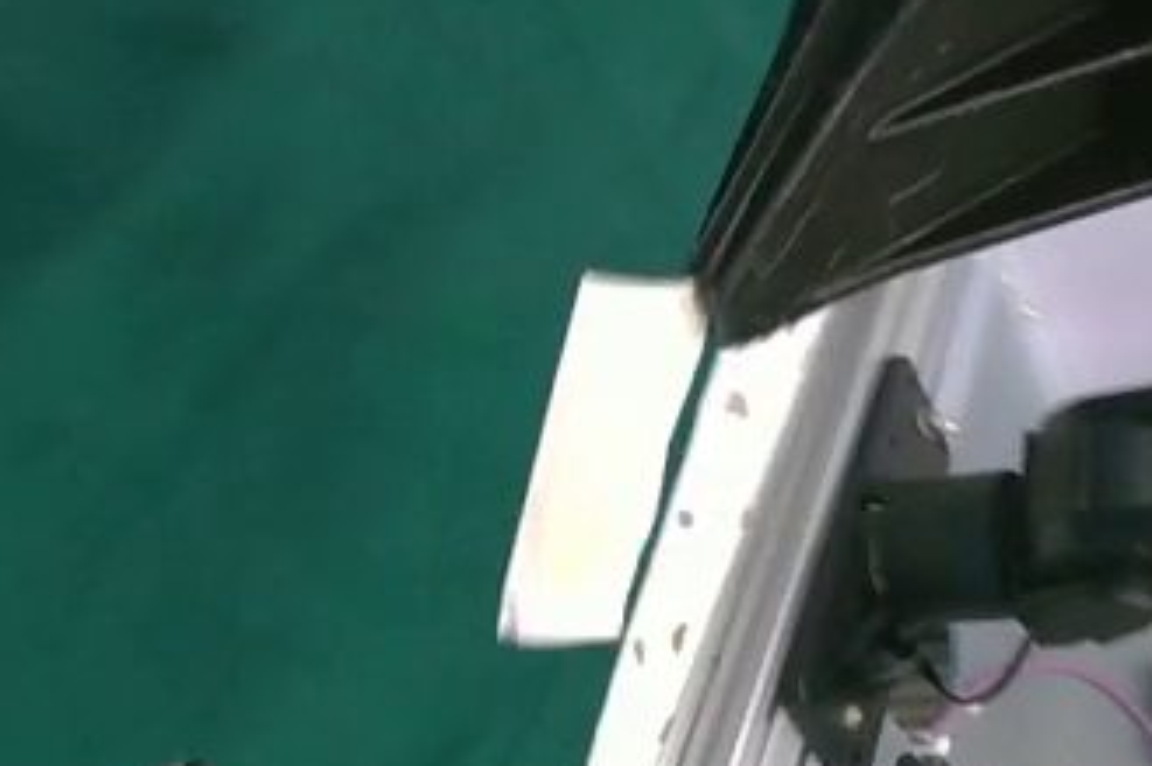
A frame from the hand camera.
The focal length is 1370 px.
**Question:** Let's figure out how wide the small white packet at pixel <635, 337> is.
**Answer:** Approximately 0.022 metres

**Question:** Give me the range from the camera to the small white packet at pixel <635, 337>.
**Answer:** Approximately 0.210 metres

